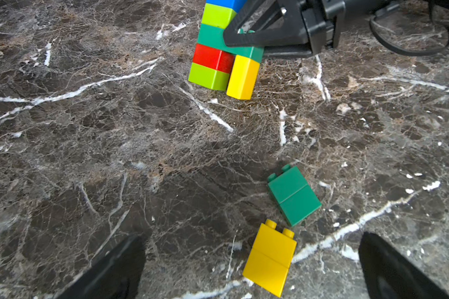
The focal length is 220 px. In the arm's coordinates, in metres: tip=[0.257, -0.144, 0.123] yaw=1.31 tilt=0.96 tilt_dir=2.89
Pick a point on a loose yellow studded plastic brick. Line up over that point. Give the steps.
Loose yellow studded plastic brick: pixel (269, 258)
Where the gripper would land: (249, 243)
Gap right in the picture ≈ 0.015 m
Gap up in the picture ≈ -0.009 m
Picture right, in the arm's axes = (cos(yaw), sin(yaw)) = (cos(1.31), sin(1.31)) = (0.258, 0.966)
Picture up, in the arm's axes = (-sin(yaw), cos(yaw)) = (-0.966, 0.258)
Move = gap right × picture right + gap up × picture up = 0.015 × (0.258, 0.966) + (-0.009) × (-0.966, 0.258) = (0.013, 0.012) m
Goal = tip + move = (0.257, -0.144) + (0.013, 0.012) = (0.270, -0.132) m
Distance to move = √(0.013² + 0.012²) = 0.018 m
Lined up before moving (within 0.02 m)? 0.018 < 0.02, so yes
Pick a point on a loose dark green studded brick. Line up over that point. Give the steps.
Loose dark green studded brick: pixel (293, 194)
Where the gripper would land: (249, 243)
Gap right in the picture ≈ 0.038 m
Gap up in the picture ≈ 0.036 m
Picture right, in the arm's axes = (cos(yaw), sin(yaw)) = (cos(1.31), sin(1.31)) = (0.258, 0.966)
Picture up, in the arm's axes = (-sin(yaw), cos(yaw)) = (-0.966, 0.258)
Move = gap right × picture right + gap up × picture up = 0.038 × (0.258, 0.966) + 0.036 × (-0.966, 0.258) = (-0.025, 0.046) m
Goal = tip + move = (0.257, -0.144) + (-0.025, 0.046) = (0.232, -0.098) m
Distance to move = √((-0.025)² + 0.046²) = 0.052 m
Lined up before moving (within 0.02 m)? 0.052 ≥ 0.02, so no
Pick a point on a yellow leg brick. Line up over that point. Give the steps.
Yellow leg brick: pixel (243, 77)
Where the gripper would land: (249, 243)
Gap right in the picture ≈ -0.007 m
Gap up in the picture ≈ 0.141 m
Picture right, in the arm's axes = (cos(yaw), sin(yaw)) = (cos(1.31), sin(1.31)) = (0.258, 0.966)
Picture up, in the arm's axes = (-sin(yaw), cos(yaw)) = (-0.966, 0.258)
Move = gap right × picture right + gap up × picture up = -0.007 × (0.258, 0.966) + 0.141 × (-0.966, 0.258) = (-0.138, 0.030) m
Goal = tip + move = (0.257, -0.144) + (-0.138, 0.030) = (0.119, -0.114) m
Distance to move = √((-0.138)² + 0.030²) = 0.141 m
Lined up before moving (within 0.02 m)? 0.141 ≥ 0.02, so no
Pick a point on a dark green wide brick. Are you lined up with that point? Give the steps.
Dark green wide brick: pixel (211, 35)
Where the gripper would land: (249, 243)
Gap right in the picture ≈ -0.039 m
Gap up in the picture ≈ 0.176 m
Picture right, in the arm's axes = (cos(yaw), sin(yaw)) = (cos(1.31), sin(1.31)) = (0.258, 0.966)
Picture up, in the arm's axes = (-sin(yaw), cos(yaw)) = (-0.966, 0.258)
Move = gap right × picture right + gap up × picture up = -0.039 × (0.258, 0.966) + 0.176 × (-0.966, 0.258) = (-0.180, 0.008) m
Goal = tip + move = (0.257, -0.144) + (-0.180, 0.008) = (0.077, -0.136) m
Distance to move = √((-0.180)² + 0.008²) = 0.180 m
Lined up (within 0.02 m)? 0.180 ≥ 0.02, so no
